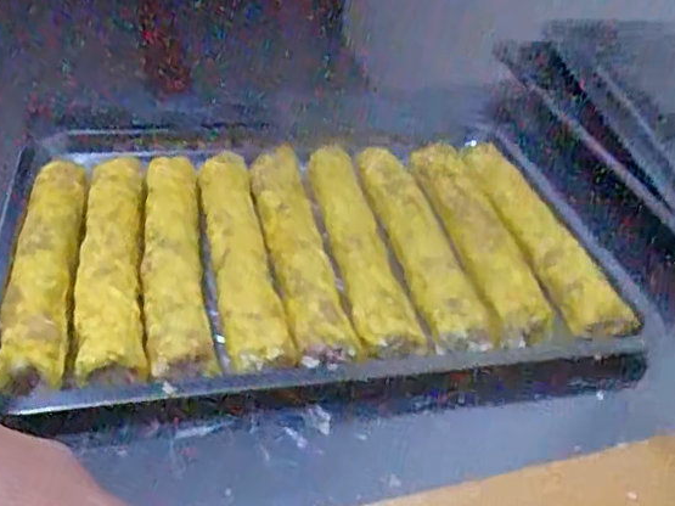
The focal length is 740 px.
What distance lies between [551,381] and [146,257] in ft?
0.894

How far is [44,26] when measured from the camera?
57.7 centimetres

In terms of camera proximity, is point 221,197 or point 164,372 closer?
point 164,372

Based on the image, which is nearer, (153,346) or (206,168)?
(153,346)

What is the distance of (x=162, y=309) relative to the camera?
45.0 cm

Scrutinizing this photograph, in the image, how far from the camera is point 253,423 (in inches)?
16.22

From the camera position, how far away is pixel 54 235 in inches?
19.48

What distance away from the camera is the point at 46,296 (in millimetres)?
449

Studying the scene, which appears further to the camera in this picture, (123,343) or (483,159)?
(483,159)

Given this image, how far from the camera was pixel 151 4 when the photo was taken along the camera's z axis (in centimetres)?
50.9

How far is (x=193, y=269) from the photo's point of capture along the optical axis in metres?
0.491

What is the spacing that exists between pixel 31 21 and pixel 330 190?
267 millimetres

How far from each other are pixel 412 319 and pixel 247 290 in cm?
10.7

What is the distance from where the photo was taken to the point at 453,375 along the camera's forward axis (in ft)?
1.458

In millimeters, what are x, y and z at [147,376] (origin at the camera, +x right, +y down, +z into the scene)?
(-105, 69, 413)

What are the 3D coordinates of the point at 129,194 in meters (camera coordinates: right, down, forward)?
(-0.154, -0.044, 0.549)

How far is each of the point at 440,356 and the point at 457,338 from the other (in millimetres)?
24

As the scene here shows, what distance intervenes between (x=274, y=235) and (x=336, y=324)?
4.39 inches

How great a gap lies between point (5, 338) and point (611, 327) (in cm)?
37.3

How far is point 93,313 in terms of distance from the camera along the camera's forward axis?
45.1 centimetres

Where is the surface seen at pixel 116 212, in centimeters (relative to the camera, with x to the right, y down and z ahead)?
(-15.7, -2.9, 52.7)
